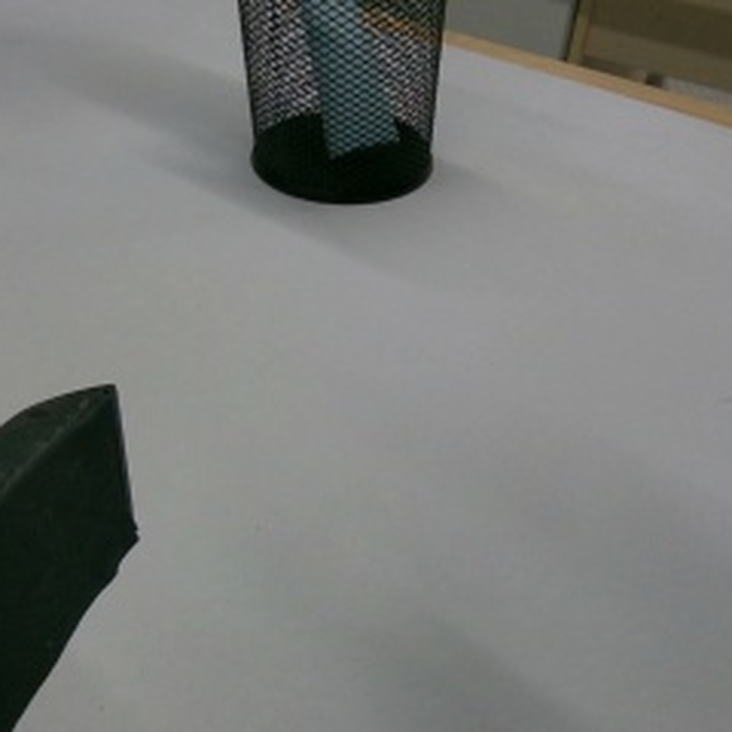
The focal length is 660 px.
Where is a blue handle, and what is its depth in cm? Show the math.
Position in the image: (340, 71)
Edges: (318, 80), (380, 64)
Size in the image = sqrt((380 - 318)^2 + (80 - 64)^2) = 64 px
True size: about 2.4 cm
Depth = focal length * true size / size in the image = 660 * 2.4 / 64 = 24.8 cm
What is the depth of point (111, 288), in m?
0.230
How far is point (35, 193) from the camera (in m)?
0.274
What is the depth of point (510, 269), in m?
0.252
